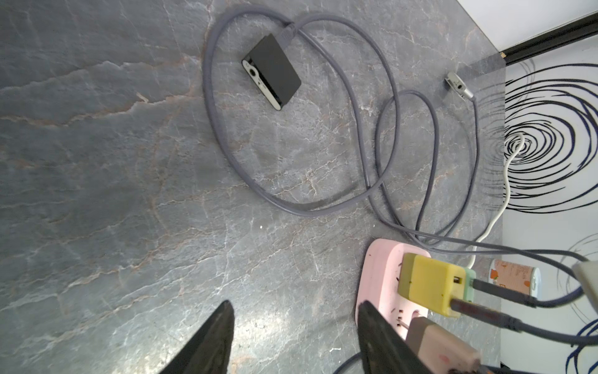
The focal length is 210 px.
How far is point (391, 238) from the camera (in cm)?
25.5
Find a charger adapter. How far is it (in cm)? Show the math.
Position in the image: (266, 64)
Edges: (256, 84), (289, 61)
Apparent span = sqrt((289 - 256)^2 + (84 - 61)^2) = 40 px
Real span ≈ 3.1 cm
Distance from the camera = focal length * real span / apparent span = 210 * 3.1 / 40 = 16.3 cm
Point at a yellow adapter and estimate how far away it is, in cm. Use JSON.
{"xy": [430, 279], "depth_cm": 19.0}
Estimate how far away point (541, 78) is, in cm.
49.3
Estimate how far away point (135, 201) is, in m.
0.12
